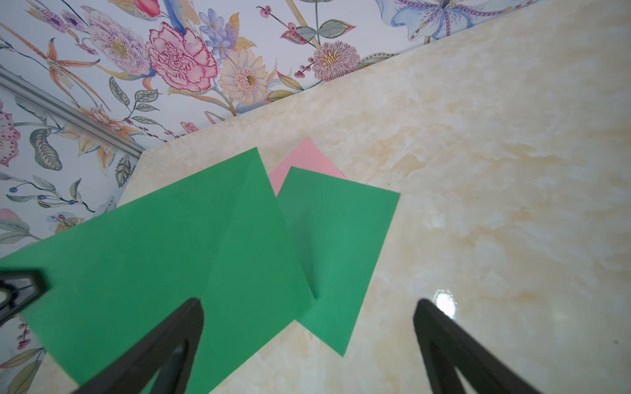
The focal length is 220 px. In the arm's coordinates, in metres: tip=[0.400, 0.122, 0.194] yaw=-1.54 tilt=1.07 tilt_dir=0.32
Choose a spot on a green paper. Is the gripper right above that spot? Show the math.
Green paper: at (153, 255)
Going straight down, the gripper lands at: (387, 324)
Offset right in the image ≈ -0.136 m
Offset up in the image ≈ 0.039 m
Image right, in the arm's axes = (cos(yaw), sin(yaw)) = (cos(-1.54), sin(-1.54)) = (0.031, -1.000)
Image up, in the arm's axes = (-sin(yaw), cos(yaw)) = (1.000, 0.031)
Move = offset right * image right + offset up * image up = -0.136 * (0.031, -1.000) + 0.039 * (1.000, 0.031) = (0.035, 0.137) m
Target = tip + move = (0.400, 0.122) + (0.035, 0.137) = (0.435, 0.259) m
Distance to move = sqrt(0.035^2 + 0.137^2) = 0.141 m
Lined up (within 0.02 m)? 0.141 >= 0.02, so no
